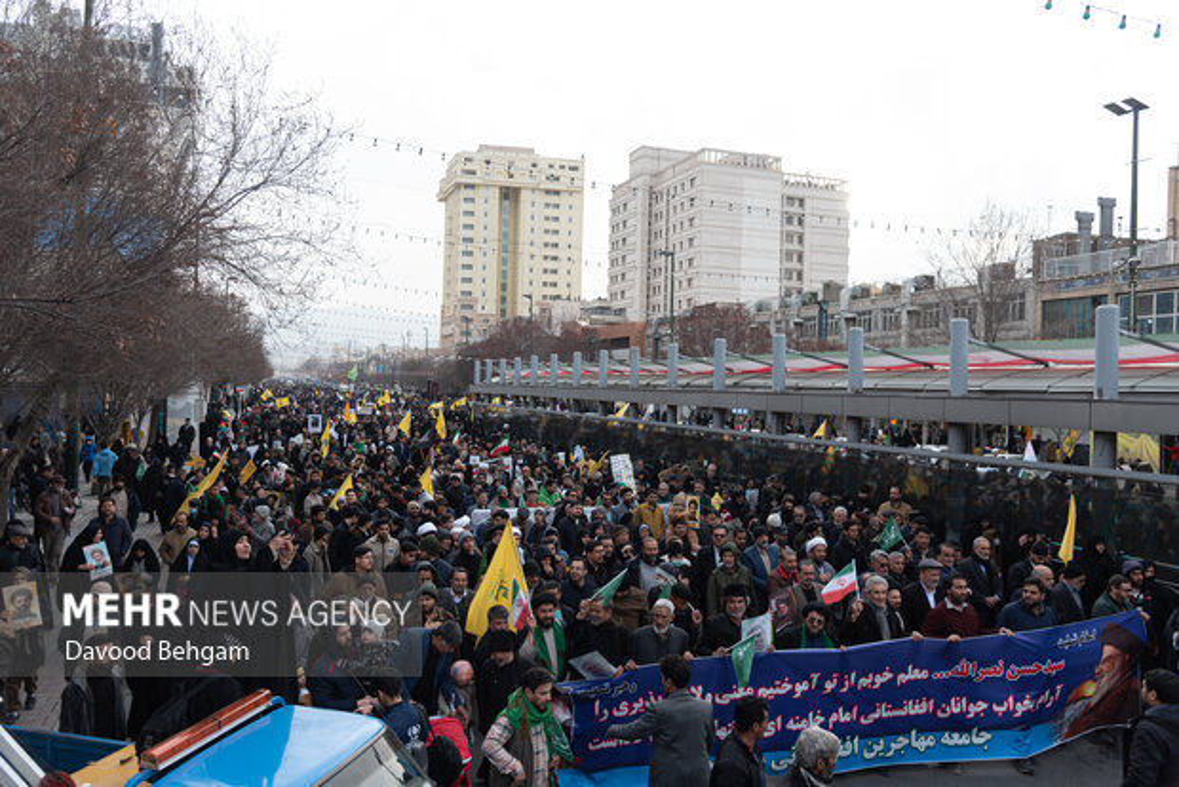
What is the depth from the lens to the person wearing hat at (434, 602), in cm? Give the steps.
Edge pixels: (430, 582), (430, 627)
Physical size across the line of sight: about 36.3 cm
Size in pixels = 627 - 582 = 45 px
Focal length: about 1000 px
Depth = focal length * physical size / size in pixels = 1000 * 36.3 / 45 = 806.7 cm
